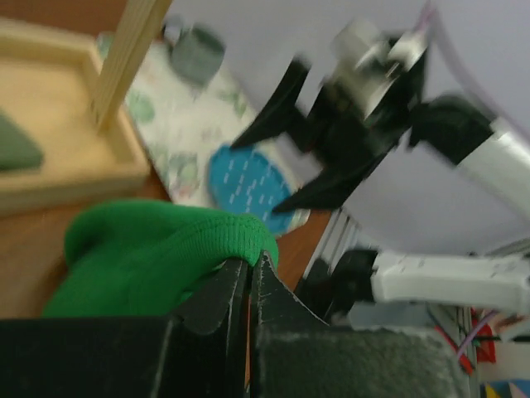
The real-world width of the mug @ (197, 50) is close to 129 millimetres.
